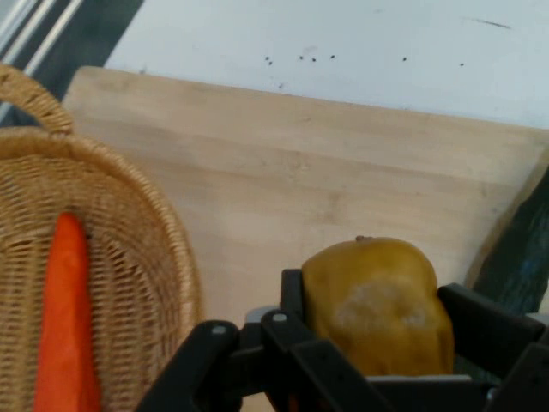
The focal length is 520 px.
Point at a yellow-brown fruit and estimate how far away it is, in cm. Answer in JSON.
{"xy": [378, 305], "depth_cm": 15.1}
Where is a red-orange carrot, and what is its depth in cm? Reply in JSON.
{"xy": [65, 318], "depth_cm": 32.7}
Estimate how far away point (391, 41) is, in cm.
41.4
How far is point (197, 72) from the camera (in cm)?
43.9
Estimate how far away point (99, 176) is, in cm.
33.8
